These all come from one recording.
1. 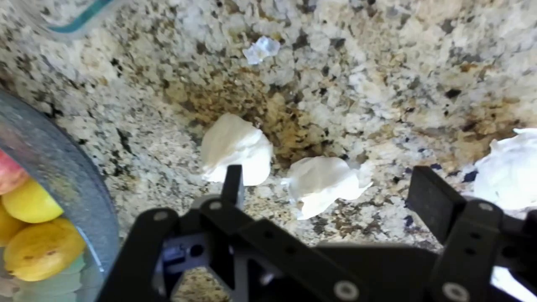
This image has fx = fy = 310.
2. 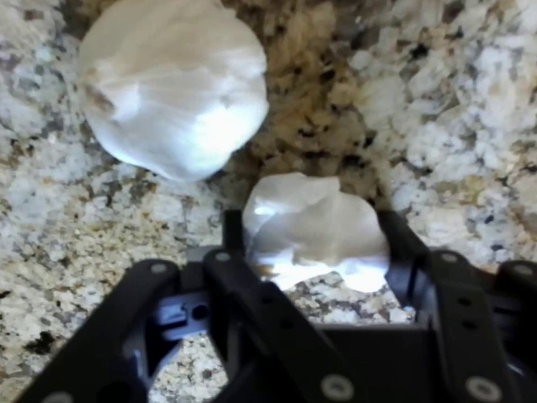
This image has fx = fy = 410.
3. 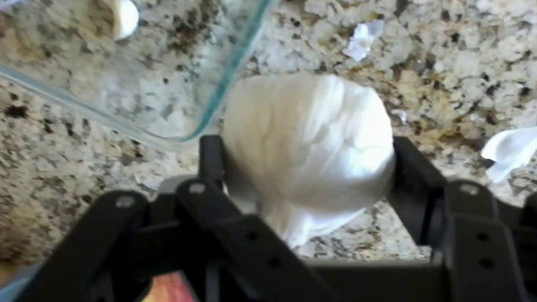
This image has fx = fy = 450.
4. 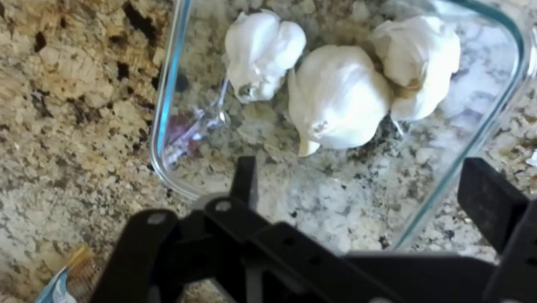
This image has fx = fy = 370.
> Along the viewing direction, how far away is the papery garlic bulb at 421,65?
Roughly 18.1 centimetres.
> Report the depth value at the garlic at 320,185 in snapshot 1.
22.6 centimetres from the camera.
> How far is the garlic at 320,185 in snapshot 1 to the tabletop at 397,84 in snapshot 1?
That's roughly 8.9 centimetres.
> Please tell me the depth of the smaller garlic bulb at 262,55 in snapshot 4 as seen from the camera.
Close to 21.8 centimetres.
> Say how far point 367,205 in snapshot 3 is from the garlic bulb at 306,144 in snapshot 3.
About 3.1 centimetres, straight-line.
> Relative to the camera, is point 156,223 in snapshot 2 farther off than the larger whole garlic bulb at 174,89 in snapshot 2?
yes
